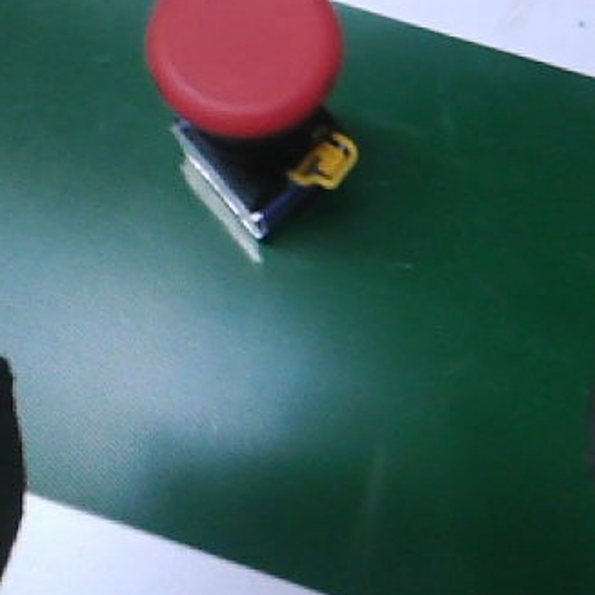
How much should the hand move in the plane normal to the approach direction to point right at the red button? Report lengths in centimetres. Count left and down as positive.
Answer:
[1.3, -3.4]
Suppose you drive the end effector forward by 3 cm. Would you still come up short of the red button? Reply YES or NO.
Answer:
YES
